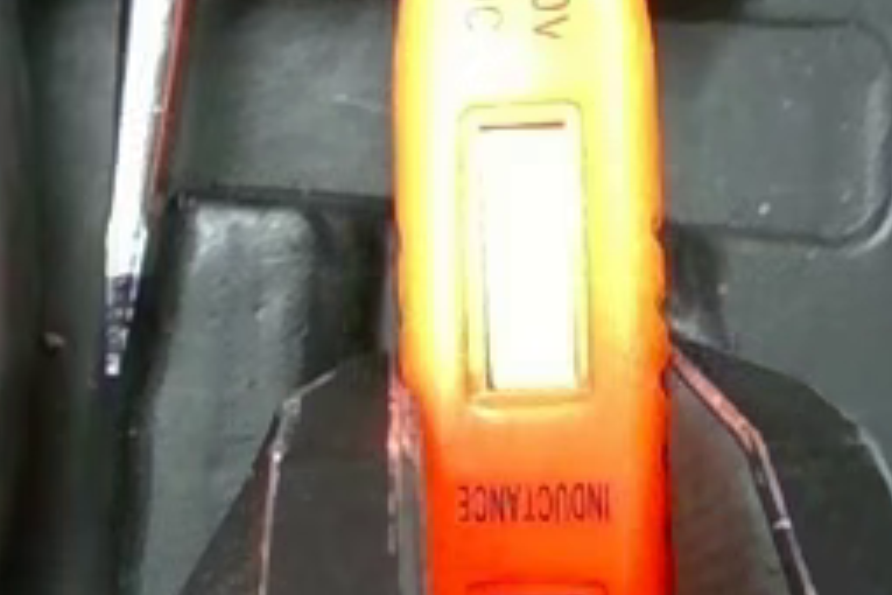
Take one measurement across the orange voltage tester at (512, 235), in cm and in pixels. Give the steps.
Physical size ~ 1.8 cm
Endpoints: (396, 239), (662, 230)
Size in the image = sqrt((662 - 396)**2 + (239 - 230)**2) = 266 px
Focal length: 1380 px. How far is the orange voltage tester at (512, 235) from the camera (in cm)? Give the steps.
Distance from the camera = focal length * physical size / size in the image = 1380 * 1.8 / 266 = 9.3 cm
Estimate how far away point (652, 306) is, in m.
0.09
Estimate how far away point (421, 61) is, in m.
0.10
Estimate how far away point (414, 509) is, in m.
0.08
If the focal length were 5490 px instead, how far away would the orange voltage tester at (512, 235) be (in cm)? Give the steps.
Distance from the camera = focal length * physical size / size in the image = 5490 * 1.8 / 266 = 37.2 cm
